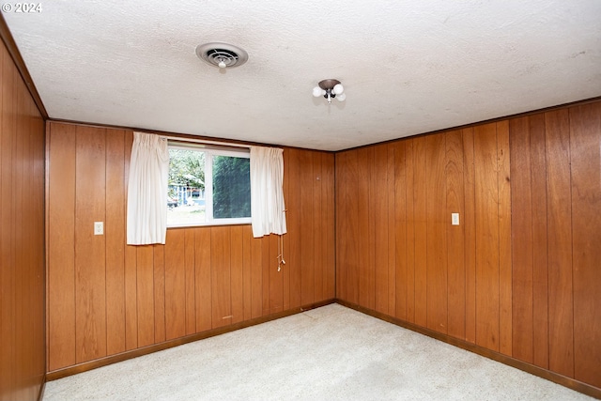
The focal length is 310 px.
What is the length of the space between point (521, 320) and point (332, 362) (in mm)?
1724

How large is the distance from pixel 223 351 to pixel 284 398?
1019 millimetres

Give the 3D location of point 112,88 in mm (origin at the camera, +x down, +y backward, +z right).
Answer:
(-742, -2053, -1250)

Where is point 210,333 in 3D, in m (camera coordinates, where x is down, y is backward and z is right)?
(1.51, -3.49, -1.01)

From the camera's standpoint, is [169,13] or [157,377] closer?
[169,13]

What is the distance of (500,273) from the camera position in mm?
2895

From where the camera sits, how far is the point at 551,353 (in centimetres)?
256

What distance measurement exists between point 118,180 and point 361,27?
2.69 m

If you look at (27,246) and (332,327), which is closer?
(27,246)

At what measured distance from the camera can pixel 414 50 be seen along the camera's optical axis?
5.16ft

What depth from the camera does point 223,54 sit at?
1570mm

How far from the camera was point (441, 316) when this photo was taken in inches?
132

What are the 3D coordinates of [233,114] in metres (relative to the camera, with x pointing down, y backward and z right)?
(-0.74, -2.66, -0.58)

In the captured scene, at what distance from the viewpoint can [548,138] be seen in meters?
2.59

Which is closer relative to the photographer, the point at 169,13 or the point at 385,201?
the point at 169,13

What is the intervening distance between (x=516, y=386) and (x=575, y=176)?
1749 millimetres

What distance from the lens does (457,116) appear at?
9.28 ft

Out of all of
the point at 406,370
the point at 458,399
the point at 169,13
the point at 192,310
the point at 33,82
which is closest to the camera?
the point at 169,13

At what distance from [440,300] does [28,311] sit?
3.57 meters

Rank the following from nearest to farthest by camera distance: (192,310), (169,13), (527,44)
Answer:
(169,13) < (527,44) < (192,310)

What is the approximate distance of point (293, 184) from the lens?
4.25 m

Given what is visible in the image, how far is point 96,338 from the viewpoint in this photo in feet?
9.38

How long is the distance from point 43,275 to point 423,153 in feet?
12.6
